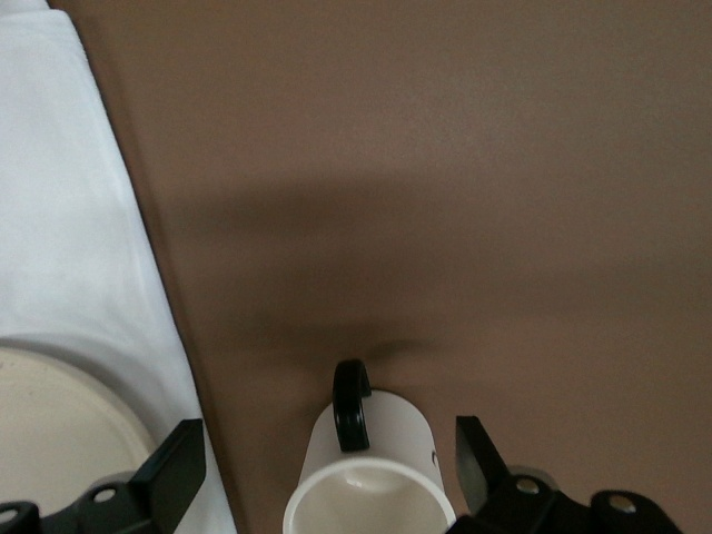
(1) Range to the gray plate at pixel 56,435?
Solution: 31.7 centimetres
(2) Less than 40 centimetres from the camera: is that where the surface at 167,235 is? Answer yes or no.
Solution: yes
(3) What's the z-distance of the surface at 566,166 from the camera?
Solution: 26.4 centimetres
